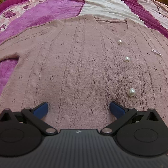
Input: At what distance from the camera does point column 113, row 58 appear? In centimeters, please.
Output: 17.8 centimeters.
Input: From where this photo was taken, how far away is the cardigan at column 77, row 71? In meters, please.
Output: 0.165 meters.
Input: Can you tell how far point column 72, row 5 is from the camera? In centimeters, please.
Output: 41.1 centimeters.
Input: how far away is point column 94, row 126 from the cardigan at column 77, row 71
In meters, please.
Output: 0.094 meters.
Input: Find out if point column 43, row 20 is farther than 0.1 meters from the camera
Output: Yes.
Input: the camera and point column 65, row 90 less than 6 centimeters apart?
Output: No.
